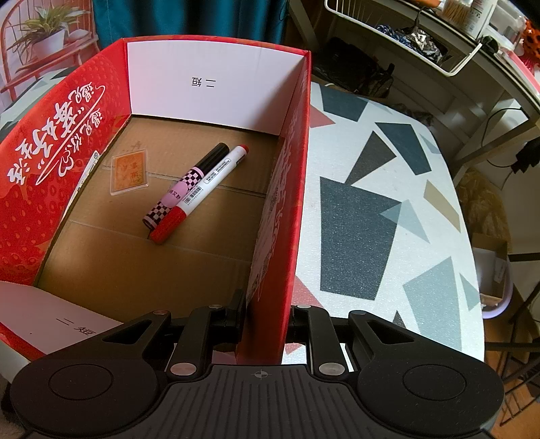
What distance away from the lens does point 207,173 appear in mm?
253

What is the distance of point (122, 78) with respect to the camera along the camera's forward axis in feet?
0.72

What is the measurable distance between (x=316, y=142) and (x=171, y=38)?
0.763ft

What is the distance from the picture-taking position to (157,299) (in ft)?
0.66

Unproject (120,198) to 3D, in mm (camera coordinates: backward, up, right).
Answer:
(-238, 42, -147)

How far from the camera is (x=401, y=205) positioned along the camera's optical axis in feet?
0.97

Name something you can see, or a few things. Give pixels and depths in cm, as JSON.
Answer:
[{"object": "inner long wall", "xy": [57, 149], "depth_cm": 16.1}]

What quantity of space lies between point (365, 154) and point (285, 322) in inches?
12.94

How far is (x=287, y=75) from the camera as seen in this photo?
216 mm

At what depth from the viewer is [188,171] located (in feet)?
0.81

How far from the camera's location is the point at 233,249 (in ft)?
0.76

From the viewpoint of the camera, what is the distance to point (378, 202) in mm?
292

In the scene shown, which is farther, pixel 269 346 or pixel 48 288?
pixel 48 288

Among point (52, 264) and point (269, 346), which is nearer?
point (269, 346)

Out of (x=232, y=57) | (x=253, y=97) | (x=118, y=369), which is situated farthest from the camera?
(x=253, y=97)

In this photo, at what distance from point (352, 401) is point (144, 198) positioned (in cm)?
25.3

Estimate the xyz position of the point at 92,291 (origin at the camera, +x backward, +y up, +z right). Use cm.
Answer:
(-19.1, -4.8, -15.1)

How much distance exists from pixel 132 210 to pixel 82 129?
0.359ft
